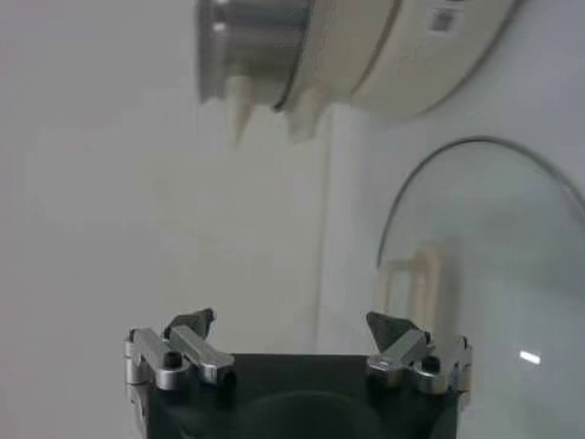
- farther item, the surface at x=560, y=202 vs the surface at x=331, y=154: The surface at x=331, y=154.
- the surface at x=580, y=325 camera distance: 231 millimetres.
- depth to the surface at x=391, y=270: 446 millimetres.
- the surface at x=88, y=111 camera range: 630 millimetres.
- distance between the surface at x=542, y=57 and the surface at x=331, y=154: 422 millimetres.
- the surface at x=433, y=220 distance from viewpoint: 372 millimetres.
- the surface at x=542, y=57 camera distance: 262 millimetres.
